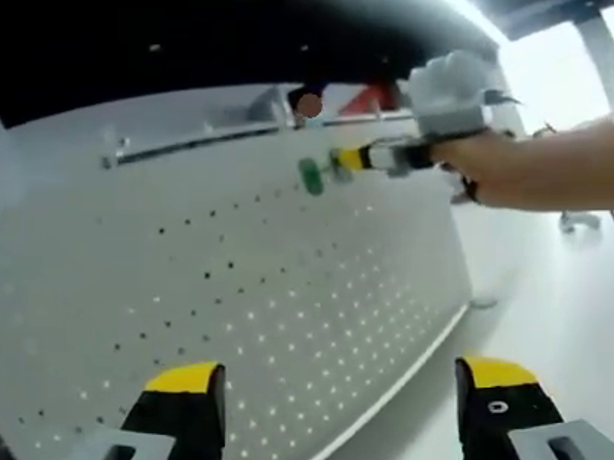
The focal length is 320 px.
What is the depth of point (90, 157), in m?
1.951
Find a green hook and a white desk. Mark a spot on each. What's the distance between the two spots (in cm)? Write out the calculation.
Green hook: at (311, 178), depth ≈ 36.1 cm
White desk: at (555, 329), depth ≈ 36.2 cm
Gap in the image plane ≈ 41.2 cm
Depth gap = 36.2 - 36.1 = 0.1 cm
Straight-line distance = √(gap in the image plane² + depth gap²) = √(41.2² + 0.1²) = 41.2 cm
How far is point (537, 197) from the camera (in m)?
0.221
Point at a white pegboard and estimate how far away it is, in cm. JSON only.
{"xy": [228, 286], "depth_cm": 27.5}
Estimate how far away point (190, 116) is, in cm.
263.2
